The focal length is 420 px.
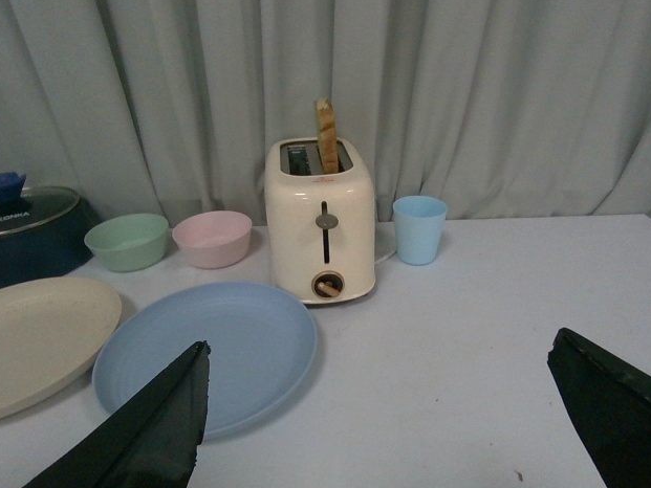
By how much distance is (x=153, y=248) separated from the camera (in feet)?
2.033

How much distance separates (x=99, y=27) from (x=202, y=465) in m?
0.552

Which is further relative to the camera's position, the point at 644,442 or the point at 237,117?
the point at 237,117

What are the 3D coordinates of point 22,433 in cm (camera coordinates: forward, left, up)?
(38.5, 28.2, -17.6)

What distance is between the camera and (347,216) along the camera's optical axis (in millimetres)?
473

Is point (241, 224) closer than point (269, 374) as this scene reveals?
No

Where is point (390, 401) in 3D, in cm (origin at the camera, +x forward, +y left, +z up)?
(40.5, -6.4, -15.4)

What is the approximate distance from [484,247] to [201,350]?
624 millimetres

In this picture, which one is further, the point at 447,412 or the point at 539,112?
the point at 539,112

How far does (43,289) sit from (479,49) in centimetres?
66.9

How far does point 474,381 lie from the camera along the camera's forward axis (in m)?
0.423

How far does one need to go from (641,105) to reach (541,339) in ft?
1.385

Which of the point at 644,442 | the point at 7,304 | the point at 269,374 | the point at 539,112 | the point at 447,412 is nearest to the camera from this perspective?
the point at 644,442

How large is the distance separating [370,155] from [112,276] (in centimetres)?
42.2

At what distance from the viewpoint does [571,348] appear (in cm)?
9.1

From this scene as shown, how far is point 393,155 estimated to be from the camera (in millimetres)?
654

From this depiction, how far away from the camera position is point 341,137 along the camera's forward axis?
626 mm

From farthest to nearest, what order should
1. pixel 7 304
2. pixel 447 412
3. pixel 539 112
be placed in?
pixel 539 112, pixel 7 304, pixel 447 412

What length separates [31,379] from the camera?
433 millimetres

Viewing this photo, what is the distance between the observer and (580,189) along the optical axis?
704 mm

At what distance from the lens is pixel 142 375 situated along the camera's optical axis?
43.4 cm

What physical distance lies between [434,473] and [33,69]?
0.710m

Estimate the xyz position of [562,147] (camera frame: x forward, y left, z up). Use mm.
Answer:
(653, -374, 153)
